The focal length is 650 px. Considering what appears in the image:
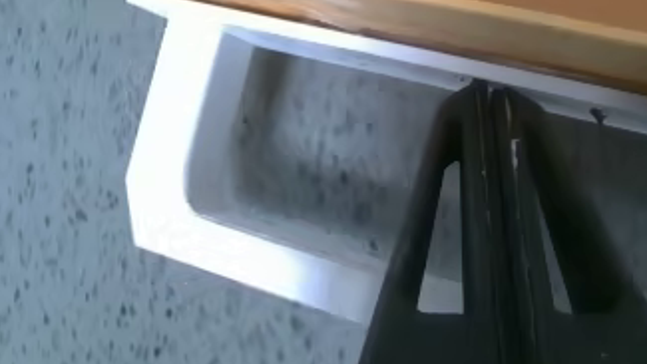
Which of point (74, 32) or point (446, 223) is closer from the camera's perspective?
point (446, 223)

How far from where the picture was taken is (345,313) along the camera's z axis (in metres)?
0.144

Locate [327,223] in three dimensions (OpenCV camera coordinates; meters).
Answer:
(0.002, 0.011, 0.182)

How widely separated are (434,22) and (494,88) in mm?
19

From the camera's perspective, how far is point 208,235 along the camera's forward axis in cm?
15.6

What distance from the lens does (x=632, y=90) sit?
105 millimetres

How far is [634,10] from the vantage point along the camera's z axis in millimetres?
130

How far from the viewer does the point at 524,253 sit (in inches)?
3.33

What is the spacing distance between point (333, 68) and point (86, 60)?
86mm

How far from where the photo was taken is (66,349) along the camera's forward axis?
0.706 ft

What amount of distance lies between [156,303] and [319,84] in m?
0.081

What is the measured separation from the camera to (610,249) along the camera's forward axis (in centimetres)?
8.5

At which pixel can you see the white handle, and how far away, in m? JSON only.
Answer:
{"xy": [233, 241], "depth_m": 0.153}

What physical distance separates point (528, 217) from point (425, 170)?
24mm

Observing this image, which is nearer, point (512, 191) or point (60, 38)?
point (512, 191)

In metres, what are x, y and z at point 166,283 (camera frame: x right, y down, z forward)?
(-0.044, 0.029, 0.202)

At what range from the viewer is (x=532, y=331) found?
0.076 m
